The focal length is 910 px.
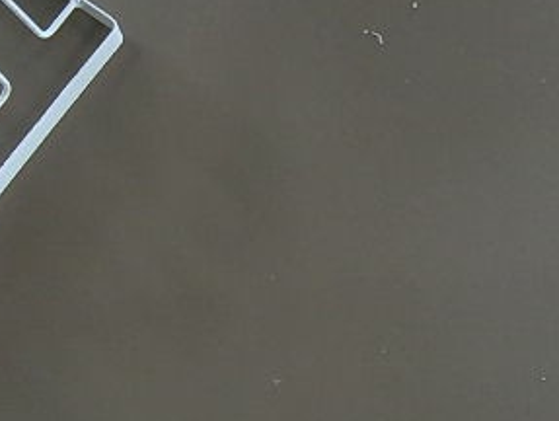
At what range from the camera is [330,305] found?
0.422 metres

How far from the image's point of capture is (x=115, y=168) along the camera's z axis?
0.442 meters

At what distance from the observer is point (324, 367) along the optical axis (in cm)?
41.4

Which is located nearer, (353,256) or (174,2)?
(353,256)

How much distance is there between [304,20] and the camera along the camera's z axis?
1.511ft

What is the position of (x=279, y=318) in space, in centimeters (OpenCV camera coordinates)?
(0.0, 5.0, 42.1)

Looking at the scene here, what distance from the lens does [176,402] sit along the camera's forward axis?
1.350ft

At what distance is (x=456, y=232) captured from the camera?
43.0 centimetres

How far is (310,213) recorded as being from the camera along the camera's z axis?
17.08 inches

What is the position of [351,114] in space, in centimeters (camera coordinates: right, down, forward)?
(3.6, -4.7, 44.7)

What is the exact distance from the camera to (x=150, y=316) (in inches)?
16.62

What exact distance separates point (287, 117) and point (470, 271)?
116 mm

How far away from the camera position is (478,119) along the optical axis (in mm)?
444

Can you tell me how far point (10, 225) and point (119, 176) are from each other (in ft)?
0.184

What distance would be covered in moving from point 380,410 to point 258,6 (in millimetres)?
209

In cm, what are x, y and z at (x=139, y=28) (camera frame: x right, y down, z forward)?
(-7.0, -9.1, 46.1)

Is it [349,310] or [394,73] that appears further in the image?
[394,73]

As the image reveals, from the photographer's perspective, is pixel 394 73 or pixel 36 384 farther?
pixel 394 73

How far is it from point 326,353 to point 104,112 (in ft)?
0.526

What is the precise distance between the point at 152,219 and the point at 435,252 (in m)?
0.135

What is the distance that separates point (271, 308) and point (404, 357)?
6.5 cm
